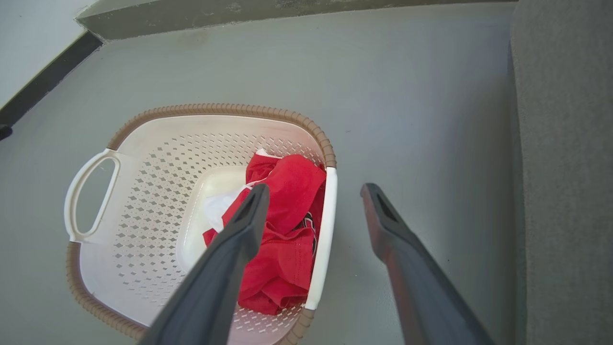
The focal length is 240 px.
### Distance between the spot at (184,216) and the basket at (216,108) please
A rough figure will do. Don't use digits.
twenty-two centimetres

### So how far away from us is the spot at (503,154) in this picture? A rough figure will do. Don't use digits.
thirty centimetres

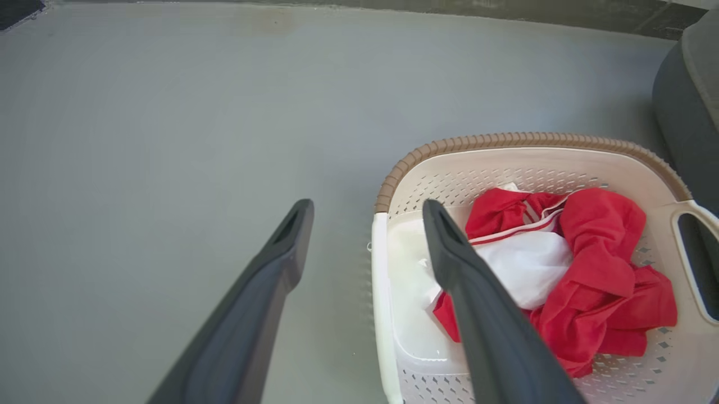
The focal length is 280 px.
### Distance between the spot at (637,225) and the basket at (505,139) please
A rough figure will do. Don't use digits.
fifteen centimetres

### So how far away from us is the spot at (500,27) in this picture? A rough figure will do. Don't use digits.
forty-five centimetres

